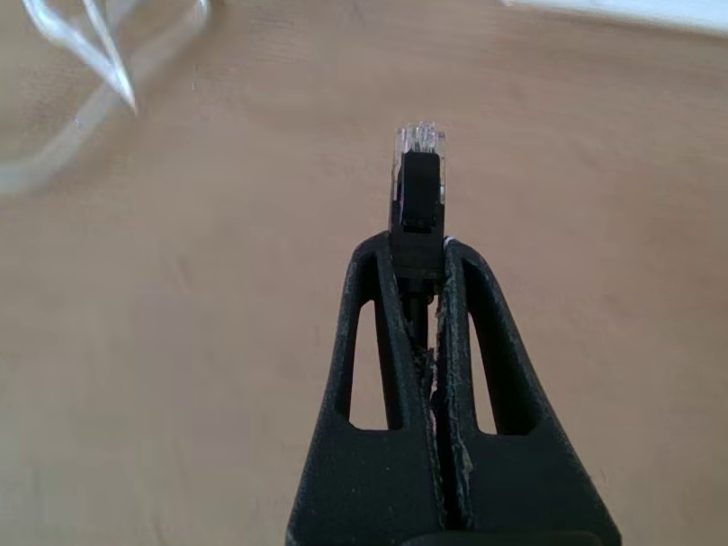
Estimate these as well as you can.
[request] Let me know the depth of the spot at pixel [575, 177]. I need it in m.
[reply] 0.184 m
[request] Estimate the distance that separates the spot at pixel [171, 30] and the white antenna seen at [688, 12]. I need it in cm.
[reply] 17.5 cm
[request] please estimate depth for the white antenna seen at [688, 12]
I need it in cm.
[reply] 19.3 cm
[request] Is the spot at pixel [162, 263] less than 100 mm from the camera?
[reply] no
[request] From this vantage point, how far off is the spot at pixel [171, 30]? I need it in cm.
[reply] 20.3 cm
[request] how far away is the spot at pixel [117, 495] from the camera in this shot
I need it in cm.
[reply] 15.9 cm
